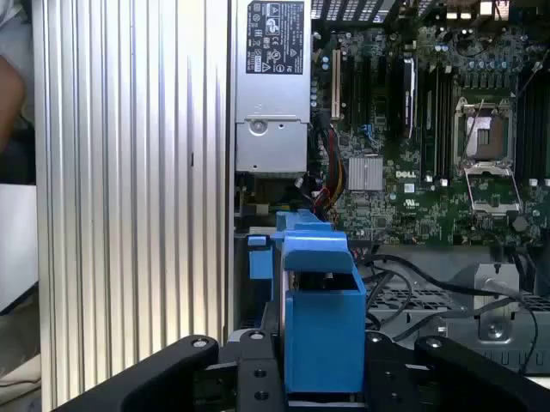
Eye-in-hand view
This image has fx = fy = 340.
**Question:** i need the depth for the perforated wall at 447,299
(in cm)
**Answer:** I'd say 40.9 centimetres.

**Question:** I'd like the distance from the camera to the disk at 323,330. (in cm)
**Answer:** That's 10.2 centimetres.

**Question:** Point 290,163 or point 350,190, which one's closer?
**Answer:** Point 290,163 is closest.

